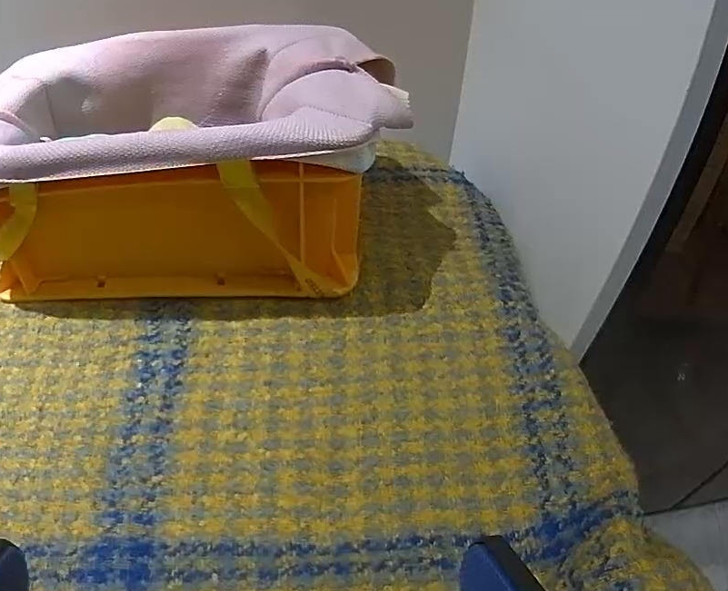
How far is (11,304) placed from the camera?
1.292 feet

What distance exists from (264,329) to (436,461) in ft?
0.51

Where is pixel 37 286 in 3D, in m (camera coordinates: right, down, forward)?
(-0.258, -0.014, 0.395)

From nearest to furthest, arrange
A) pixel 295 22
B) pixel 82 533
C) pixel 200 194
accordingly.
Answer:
pixel 82 533 → pixel 200 194 → pixel 295 22

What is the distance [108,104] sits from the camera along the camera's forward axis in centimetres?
42.6

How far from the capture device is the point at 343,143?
320mm

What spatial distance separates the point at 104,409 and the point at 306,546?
0.16 metres

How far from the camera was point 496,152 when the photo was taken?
0.54 metres

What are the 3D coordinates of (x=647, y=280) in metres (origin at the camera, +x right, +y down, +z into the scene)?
(0.213, -0.018, 0.381)

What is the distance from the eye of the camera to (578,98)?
1.237 feet

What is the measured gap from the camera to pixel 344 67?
1.245ft

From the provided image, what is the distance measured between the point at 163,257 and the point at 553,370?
297 millimetres

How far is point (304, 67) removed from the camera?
0.38 m

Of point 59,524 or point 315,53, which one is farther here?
point 315,53

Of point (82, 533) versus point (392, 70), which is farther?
point (392, 70)

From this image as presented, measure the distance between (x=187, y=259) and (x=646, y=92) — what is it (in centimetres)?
33.7

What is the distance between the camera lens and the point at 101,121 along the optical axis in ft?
1.41

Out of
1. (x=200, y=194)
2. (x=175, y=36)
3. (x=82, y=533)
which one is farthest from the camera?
(x=175, y=36)

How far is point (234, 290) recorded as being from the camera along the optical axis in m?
0.41

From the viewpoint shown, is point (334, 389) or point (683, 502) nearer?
point (334, 389)

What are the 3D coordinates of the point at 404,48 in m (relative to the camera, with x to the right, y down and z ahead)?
(0.056, -0.270, 0.573)

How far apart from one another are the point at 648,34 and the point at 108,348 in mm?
422

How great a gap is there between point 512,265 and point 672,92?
22.5 centimetres
